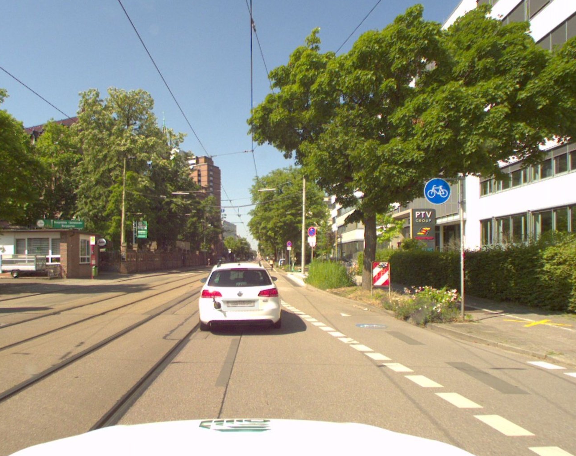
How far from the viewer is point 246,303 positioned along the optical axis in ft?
26.7

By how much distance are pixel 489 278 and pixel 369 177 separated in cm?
630

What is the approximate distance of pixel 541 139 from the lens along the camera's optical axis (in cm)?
1243

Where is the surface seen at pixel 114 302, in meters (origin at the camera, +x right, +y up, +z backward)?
(-6.30, -2.62, -14.81)

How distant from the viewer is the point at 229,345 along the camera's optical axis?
7.48 metres

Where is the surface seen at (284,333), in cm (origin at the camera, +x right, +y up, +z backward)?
(-13, -213, -886)

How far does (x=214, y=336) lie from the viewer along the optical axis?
8.37m

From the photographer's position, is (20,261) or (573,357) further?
(20,261)

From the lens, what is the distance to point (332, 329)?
940 centimetres

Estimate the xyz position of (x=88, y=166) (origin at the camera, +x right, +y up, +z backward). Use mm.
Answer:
(-24648, 7474, -50849)

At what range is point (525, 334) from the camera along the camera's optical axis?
8974 mm

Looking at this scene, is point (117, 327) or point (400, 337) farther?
point (117, 327)

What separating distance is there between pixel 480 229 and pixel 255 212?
28.2m

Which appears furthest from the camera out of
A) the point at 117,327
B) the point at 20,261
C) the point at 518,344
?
the point at 20,261

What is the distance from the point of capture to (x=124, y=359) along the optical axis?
632 cm

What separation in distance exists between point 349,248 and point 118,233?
125ft

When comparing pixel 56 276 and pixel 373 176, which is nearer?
pixel 373 176

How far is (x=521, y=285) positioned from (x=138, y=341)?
10841mm

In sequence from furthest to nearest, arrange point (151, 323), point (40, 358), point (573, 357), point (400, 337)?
point (151, 323)
point (400, 337)
point (573, 357)
point (40, 358)

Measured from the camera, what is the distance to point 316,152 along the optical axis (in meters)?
13.6

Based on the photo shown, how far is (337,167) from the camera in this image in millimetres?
15434

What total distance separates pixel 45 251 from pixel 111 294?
1532 cm

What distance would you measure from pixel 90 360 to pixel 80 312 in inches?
257
